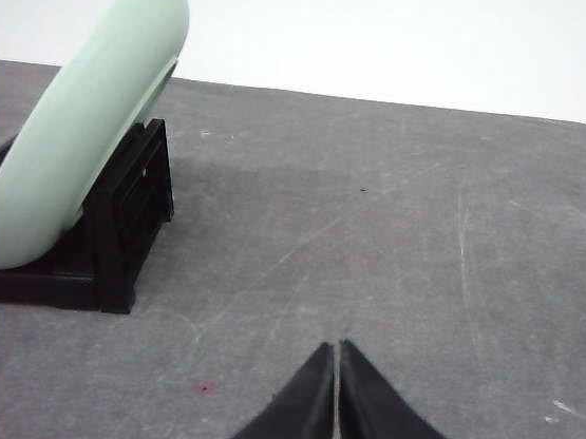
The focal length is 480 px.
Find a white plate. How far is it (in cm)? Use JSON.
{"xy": [105, 91], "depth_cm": 20.5}
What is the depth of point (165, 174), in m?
0.354
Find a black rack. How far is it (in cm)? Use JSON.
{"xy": [90, 270], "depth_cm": 27.4}
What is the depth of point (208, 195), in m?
0.412
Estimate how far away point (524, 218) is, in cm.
43.6
